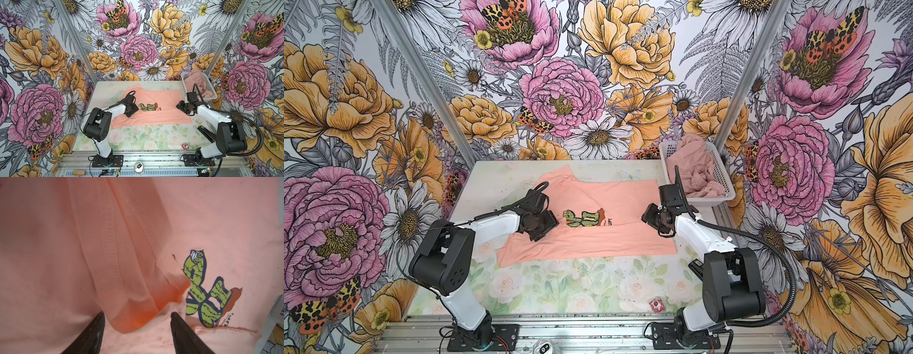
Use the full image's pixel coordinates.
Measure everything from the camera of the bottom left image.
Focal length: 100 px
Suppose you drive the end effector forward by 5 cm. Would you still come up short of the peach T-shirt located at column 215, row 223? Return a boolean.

true

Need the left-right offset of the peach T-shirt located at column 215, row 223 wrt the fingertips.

Close to 10.3 cm to the right.

